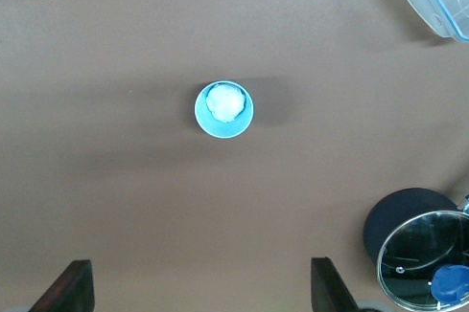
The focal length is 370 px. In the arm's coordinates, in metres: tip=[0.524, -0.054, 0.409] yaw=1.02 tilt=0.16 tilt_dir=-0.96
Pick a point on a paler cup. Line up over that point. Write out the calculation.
Paler cup: at (224, 108)
Going straight down, the gripper lands at: (234, 100)
Offset right in the picture ≈ -0.015 m
Offset up in the picture ≈ -0.013 m
Picture right, in the arm's axes = (cos(yaw), sin(yaw)) = (cos(1.02), sin(1.02)) = (0.523, 0.852)
Picture up, in the arm's axes = (-sin(yaw), cos(yaw)) = (-0.852, 0.523)
Move = offset right · picture right + offset up · picture up = -0.015 · (0.523, 0.852) + (-0.013) · (-0.852, 0.523) = (0.003, -0.020) m
Target = tip + move = (0.524, -0.054) + (0.003, -0.020) = (0.527, -0.074) m
Distance to move = √(0.003² + (-0.020)²) = 0.02022 m
Lined up to begin with (within 0.02 m)? 0.02022 ≥ 0.02, so no
